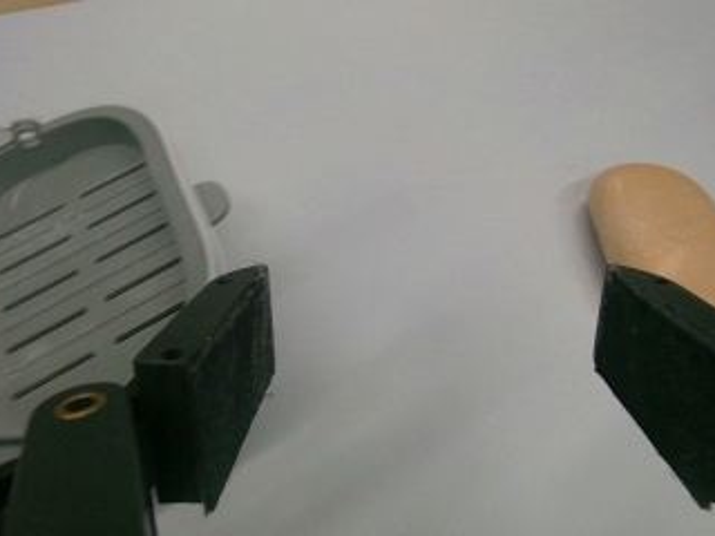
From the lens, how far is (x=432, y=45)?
31.5 cm

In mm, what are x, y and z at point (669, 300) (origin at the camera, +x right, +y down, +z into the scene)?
(53, 6, 79)

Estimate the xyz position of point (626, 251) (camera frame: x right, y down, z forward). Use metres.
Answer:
(0.108, -0.007, 0.188)

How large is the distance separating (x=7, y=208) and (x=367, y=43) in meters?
0.225

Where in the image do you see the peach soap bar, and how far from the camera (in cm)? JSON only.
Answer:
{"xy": [678, 235], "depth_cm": 18.7}

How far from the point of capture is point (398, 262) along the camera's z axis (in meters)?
0.206

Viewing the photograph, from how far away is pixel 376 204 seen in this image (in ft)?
0.743

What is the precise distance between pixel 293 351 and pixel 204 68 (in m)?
0.197

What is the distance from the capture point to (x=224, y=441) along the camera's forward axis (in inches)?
2.98

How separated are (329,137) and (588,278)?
14.5 centimetres

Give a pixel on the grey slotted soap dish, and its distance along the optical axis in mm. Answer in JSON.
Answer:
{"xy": [45, 257], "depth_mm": 166}

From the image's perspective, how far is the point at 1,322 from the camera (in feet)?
0.504

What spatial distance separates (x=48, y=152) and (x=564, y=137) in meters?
0.243

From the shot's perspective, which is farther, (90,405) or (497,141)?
(497,141)

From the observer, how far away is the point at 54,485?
0.053m

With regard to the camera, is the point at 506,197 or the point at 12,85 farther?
the point at 12,85

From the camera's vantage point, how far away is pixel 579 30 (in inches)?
13.23

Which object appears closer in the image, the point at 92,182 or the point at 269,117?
the point at 92,182

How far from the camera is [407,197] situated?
23.0cm
